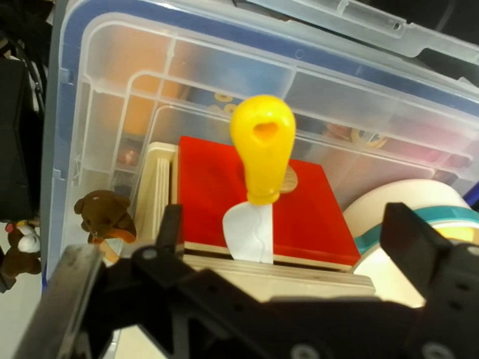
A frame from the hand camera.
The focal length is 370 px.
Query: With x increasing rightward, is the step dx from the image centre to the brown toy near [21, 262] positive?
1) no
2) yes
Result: 1
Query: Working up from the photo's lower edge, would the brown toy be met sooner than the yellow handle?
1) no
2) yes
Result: 2
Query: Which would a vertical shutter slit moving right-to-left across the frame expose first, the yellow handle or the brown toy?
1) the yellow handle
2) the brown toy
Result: 1
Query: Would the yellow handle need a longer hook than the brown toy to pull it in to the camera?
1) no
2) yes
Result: 1
